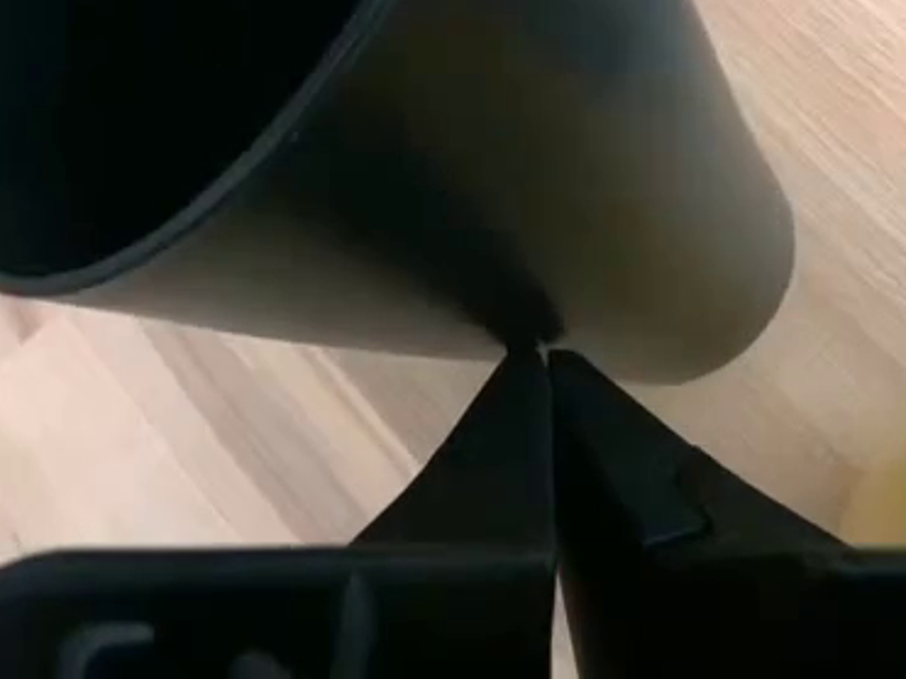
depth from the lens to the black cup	2.4 inches
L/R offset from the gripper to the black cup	0.9 inches to the left
